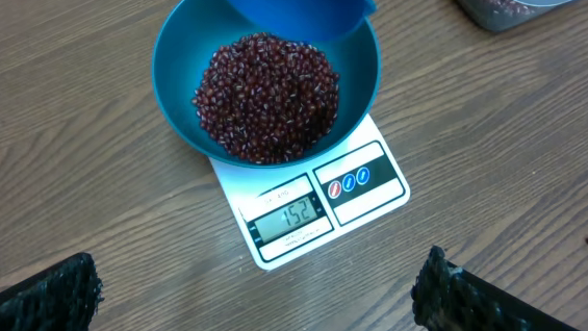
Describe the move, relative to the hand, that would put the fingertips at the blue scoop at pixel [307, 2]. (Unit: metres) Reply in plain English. Approximately 0.027 metres right, 0.065 metres up and 0.151 metres forward.
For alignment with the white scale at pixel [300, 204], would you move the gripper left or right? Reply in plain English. right
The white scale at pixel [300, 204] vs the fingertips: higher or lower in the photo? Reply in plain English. The white scale at pixel [300, 204] is higher in the photo.
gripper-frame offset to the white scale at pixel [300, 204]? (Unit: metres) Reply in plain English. Using the gripper's own axes, the move from the fingertips to the white scale at pixel [300, 204] is 0.032 metres right, 0.099 metres down and 0.178 metres forward.
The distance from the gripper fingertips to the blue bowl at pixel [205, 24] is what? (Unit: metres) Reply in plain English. Close to 0.249 metres.
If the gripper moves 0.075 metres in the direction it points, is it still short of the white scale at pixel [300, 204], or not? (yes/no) Yes.
